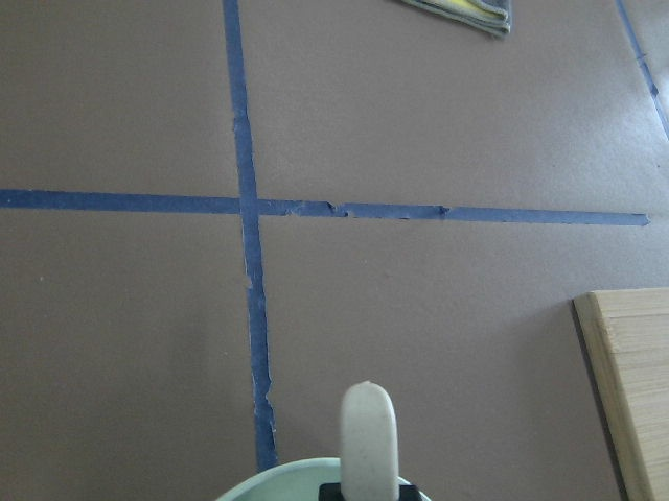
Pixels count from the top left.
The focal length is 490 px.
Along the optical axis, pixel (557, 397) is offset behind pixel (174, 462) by 3.3in.
